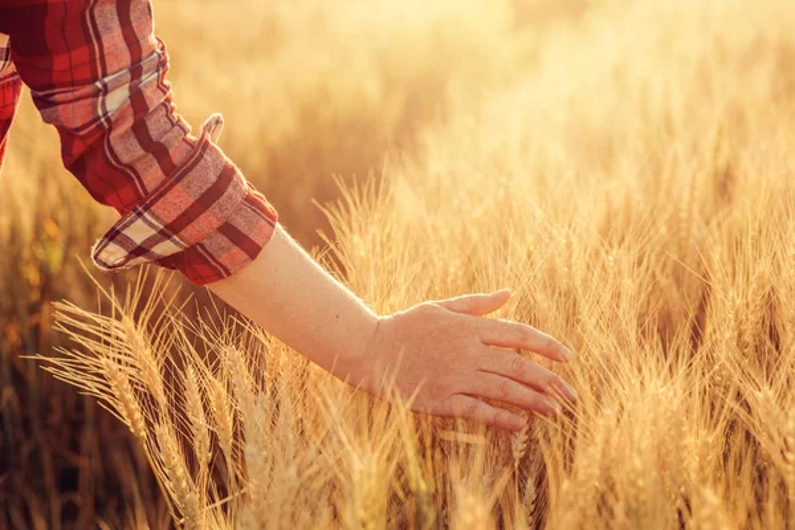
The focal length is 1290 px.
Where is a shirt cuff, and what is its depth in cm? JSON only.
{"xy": [194, 219], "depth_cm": 106.3}
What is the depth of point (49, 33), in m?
0.98
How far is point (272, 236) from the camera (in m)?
1.10
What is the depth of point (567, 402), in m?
1.08
